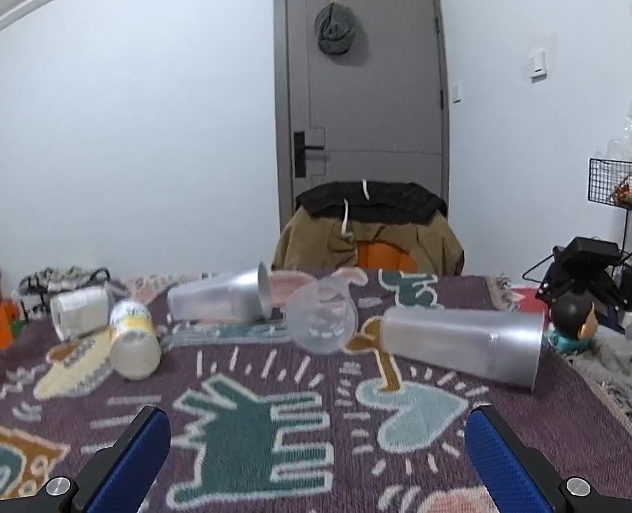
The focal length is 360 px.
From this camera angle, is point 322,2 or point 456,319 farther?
point 322,2

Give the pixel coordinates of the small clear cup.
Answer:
[323,318]

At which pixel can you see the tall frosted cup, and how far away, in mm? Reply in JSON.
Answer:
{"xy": [462, 344], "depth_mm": 351}

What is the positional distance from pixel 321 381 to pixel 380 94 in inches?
66.45

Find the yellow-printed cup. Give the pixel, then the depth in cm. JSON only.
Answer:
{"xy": [133, 344], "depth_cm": 36.5}

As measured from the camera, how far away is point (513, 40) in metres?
1.005

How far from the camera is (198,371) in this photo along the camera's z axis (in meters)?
0.392

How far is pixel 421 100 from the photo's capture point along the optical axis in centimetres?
172.2

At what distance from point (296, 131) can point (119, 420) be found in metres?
1.653

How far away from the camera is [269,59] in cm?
164.5

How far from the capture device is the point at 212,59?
1629 mm

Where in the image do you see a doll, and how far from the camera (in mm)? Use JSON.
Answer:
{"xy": [574, 321], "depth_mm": 354}

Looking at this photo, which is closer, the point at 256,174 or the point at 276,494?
the point at 276,494

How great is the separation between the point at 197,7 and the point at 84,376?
76.19 inches

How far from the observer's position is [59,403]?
308 mm

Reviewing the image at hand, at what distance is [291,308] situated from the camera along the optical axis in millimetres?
422

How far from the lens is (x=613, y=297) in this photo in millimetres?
451

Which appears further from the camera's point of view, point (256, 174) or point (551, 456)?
point (256, 174)

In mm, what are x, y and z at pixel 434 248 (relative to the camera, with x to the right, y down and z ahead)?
(365, -29, 1078)

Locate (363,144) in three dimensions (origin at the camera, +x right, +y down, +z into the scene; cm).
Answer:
(23.9, -57.6, 177.8)

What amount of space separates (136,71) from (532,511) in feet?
7.039
